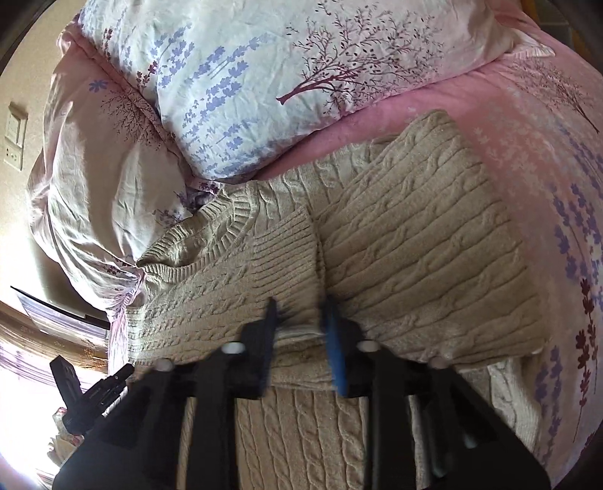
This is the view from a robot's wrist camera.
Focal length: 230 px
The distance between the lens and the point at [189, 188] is 24.5 centimeters.
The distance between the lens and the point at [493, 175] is 10.1 centimeters.
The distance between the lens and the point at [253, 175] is 23.2 centimeters.
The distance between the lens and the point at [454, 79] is 13.3 centimeters.
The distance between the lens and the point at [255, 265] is 16.7 centimeters.
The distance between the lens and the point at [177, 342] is 18.4 centimeters.
